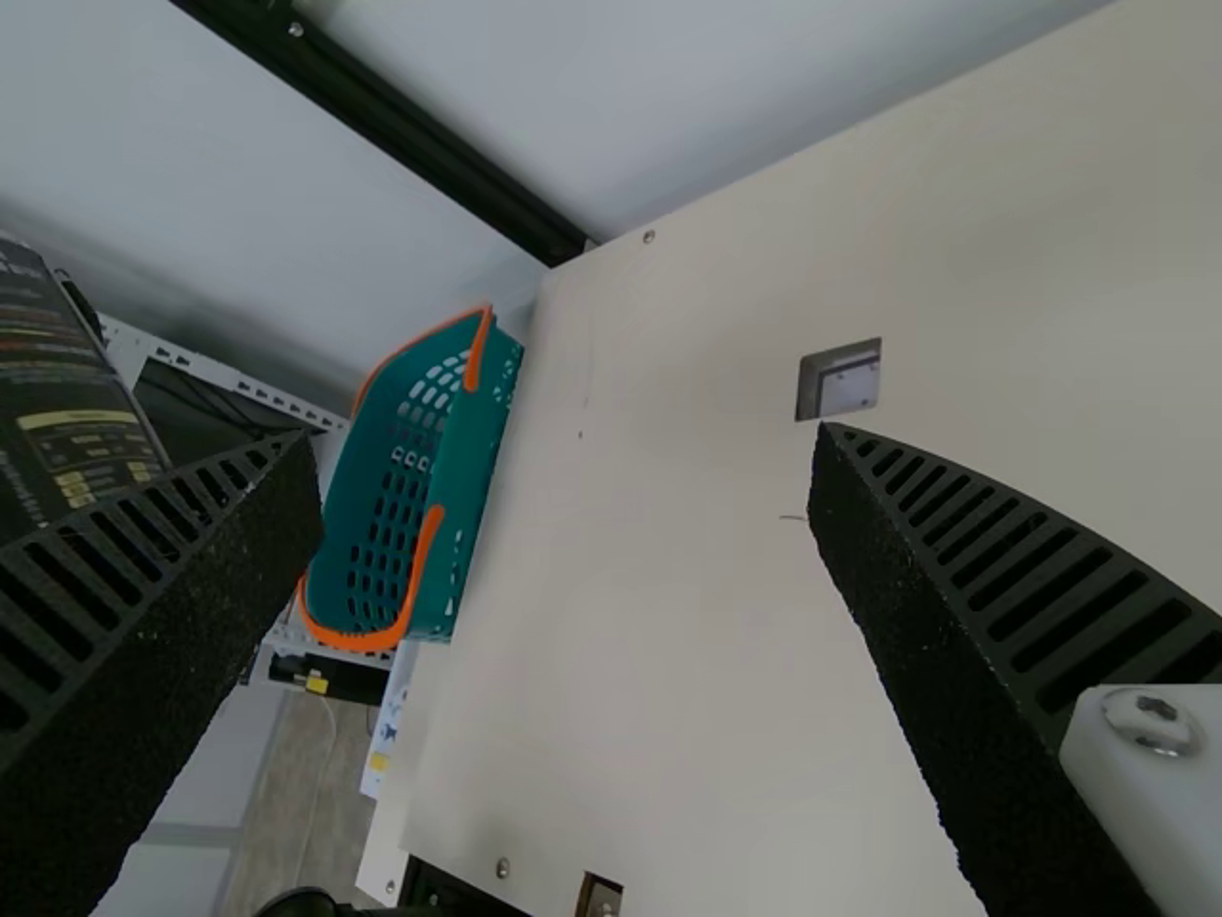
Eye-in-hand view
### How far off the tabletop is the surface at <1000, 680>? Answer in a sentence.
The surface at <1000, 680> is 0.330m above the tabletop.

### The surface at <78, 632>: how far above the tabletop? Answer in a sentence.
Measured up from the tabletop, the surface at <78, 632> is at 0.384m.

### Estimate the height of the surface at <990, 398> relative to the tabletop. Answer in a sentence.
The surface at <990, 398> is 0.000m above the tabletop.

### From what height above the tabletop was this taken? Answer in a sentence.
The lens's height over the tabletop is 0.398m.

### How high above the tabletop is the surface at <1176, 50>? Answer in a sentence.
Relative to the tabletop, the height of the surface at <1176, 50> is 0.000m.

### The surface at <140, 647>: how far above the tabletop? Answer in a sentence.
Measured up from the tabletop, the surface at <140, 647> is at 0.379m.

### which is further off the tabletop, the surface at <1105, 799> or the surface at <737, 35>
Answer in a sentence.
Of the surface at <1105, 799> and the surface at <737, 35>, the surface at <1105, 799> is higher.

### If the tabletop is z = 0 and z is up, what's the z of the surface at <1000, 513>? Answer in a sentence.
The surface at <1000, 513> is 0.319m above the tabletop.

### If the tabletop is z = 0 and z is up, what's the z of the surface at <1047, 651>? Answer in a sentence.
Measured up from the tabletop, the surface at <1047, 651> is at 0.325m.

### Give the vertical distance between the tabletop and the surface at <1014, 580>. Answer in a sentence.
The surface at <1014, 580> is 0.322m above the tabletop.

